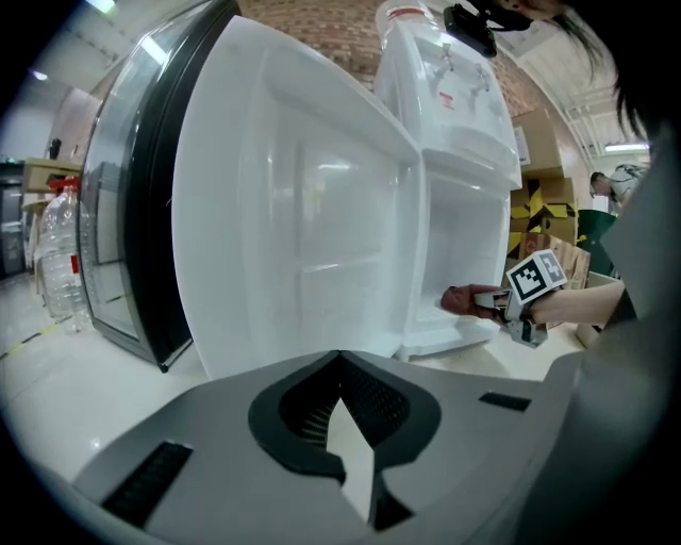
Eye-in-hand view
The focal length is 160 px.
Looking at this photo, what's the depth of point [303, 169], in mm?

121 mm.

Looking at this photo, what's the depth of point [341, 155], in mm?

146 mm.

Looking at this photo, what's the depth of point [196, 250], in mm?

56 mm.

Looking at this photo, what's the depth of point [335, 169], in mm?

146 mm.

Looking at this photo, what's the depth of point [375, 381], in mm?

70 mm.

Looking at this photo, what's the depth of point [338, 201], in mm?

157 mm.

